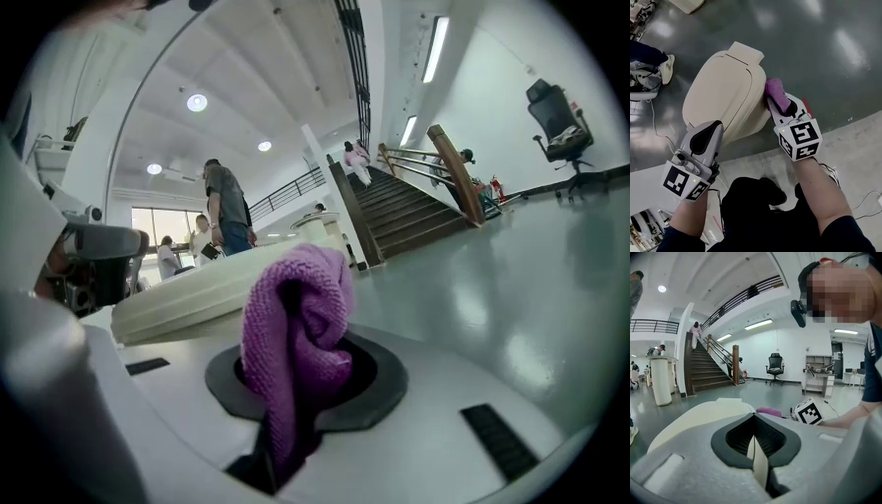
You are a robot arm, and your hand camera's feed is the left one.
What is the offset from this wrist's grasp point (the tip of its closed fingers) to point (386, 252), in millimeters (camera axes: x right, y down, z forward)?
(880, -10, 1540)

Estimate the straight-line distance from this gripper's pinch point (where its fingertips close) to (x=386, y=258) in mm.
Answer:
1775

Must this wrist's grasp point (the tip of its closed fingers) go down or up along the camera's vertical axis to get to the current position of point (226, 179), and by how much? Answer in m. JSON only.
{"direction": "up", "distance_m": 0.686}

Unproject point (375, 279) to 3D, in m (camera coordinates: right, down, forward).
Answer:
(0.511, 0.256, 1.153)

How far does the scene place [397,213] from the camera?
2.092m

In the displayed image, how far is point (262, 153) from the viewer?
5.629 metres

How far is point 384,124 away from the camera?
237.7 centimetres

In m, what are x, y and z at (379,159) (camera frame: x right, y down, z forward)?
(1.921, -2.580, 3.735)

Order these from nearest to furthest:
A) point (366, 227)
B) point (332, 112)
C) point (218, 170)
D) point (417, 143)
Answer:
1. point (218, 170)
2. point (366, 227)
3. point (417, 143)
4. point (332, 112)

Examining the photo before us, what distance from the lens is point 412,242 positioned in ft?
5.060

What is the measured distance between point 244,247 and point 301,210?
5.317 meters

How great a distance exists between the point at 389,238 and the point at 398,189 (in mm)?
1455

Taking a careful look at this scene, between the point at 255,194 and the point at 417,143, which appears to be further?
the point at 255,194

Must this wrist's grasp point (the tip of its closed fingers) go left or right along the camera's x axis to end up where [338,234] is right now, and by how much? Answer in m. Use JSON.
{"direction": "right", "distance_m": 0.387}

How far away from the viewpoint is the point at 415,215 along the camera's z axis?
6.057 feet

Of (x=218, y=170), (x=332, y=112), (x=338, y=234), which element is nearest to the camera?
(x=218, y=170)

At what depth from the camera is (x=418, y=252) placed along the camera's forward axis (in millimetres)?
1339

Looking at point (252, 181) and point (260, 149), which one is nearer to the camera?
point (260, 149)

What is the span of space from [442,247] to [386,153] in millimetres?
3025

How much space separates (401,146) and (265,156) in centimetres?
532.8

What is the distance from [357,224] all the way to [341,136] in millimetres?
6243

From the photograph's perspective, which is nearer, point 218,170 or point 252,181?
point 218,170

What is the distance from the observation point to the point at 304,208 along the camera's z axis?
6144 millimetres

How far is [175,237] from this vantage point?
4923mm

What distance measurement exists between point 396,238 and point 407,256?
438mm

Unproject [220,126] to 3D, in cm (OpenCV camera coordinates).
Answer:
(-310.6, -408.8, 363.5)

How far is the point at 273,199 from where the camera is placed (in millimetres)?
6554
